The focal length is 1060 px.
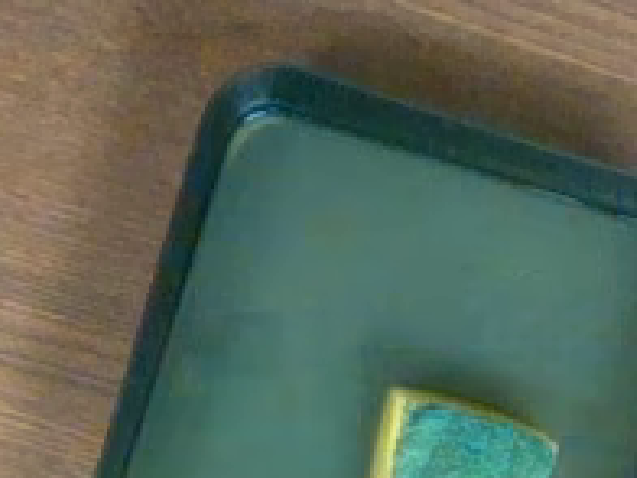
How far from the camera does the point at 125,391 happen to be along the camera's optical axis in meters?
0.351

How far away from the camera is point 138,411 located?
0.354 m

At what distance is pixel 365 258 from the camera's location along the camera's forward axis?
0.372m

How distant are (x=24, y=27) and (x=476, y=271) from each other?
182mm

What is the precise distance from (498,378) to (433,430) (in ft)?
0.131

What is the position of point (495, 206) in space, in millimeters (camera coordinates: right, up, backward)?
(63, 11, -377)

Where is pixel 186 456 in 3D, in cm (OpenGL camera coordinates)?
(-4.5, -7.5, -36.1)

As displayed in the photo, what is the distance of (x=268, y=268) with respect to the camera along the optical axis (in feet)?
1.211

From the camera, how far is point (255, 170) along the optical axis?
37.2 centimetres

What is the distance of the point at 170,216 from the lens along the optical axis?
372 mm

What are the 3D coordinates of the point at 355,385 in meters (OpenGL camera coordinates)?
(0.013, -0.051, -0.367)

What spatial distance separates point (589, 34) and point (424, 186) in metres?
0.086

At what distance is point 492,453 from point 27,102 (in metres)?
0.201

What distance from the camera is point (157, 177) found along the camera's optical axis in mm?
374

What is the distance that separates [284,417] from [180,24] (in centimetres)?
14.5

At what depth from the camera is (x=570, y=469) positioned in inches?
14.55

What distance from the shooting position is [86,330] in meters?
0.366
